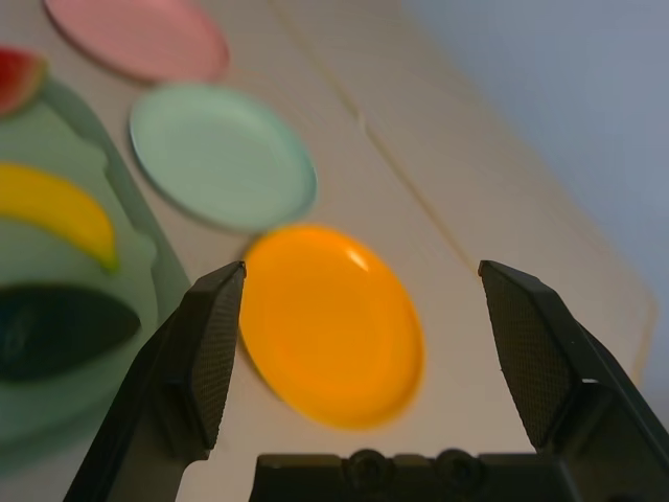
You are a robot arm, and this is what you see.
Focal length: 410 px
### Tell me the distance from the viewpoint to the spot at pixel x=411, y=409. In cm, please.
38.1 centimetres

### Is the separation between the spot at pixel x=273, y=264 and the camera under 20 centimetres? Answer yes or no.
no

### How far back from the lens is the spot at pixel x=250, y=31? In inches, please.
23.7 inches

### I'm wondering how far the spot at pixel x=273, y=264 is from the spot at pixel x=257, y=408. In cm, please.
12.7 centimetres

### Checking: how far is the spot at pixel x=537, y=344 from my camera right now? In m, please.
0.093 metres

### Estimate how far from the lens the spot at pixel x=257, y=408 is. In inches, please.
12.7 inches

